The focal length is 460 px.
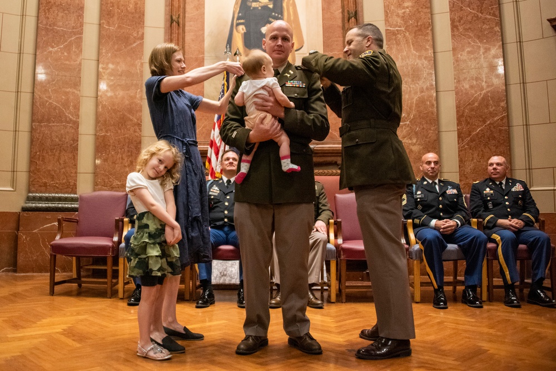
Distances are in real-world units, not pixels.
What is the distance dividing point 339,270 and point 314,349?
2.05 m

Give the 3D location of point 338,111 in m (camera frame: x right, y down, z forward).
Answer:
(0.37, -0.45, 2.81)

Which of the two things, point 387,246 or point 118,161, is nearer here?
point 387,246

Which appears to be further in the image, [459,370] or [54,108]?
[54,108]

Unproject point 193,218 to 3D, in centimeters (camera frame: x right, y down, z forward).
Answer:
(-47, 19, 257)

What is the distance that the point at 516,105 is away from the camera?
5488 millimetres

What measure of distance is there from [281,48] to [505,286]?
290 cm

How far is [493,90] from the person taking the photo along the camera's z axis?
5.48 m

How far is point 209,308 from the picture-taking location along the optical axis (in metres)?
3.71

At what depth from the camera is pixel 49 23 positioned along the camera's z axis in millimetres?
5738

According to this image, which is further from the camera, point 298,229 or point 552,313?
point 552,313

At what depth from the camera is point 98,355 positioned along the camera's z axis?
91.5 inches

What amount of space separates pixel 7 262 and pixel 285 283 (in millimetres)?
4411

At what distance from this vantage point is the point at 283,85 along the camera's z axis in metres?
2.51

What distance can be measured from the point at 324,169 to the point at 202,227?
3102 mm

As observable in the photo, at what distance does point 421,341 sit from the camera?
2.62 meters

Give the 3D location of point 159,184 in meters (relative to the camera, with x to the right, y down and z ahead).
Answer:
(-0.63, -0.01, 2.44)

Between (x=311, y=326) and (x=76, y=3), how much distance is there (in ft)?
16.5

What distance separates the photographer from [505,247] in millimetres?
4039

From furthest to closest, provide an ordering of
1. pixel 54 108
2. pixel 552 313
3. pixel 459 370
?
pixel 54 108 > pixel 552 313 > pixel 459 370

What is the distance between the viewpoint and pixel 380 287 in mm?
2346

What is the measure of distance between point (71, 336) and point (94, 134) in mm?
3573

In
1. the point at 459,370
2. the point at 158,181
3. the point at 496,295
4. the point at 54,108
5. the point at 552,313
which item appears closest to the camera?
the point at 459,370
